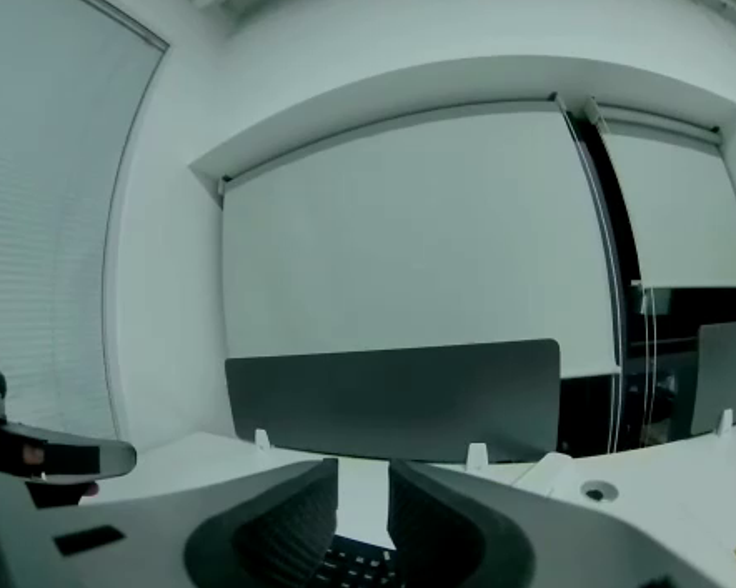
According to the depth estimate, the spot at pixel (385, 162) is seventy-six centimetres from the camera.
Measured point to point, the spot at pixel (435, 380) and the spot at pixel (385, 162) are sixty-five centimetres apart.
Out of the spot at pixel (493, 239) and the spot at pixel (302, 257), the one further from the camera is the spot at pixel (302, 257).
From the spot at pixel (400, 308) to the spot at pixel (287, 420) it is forty-two centimetres.
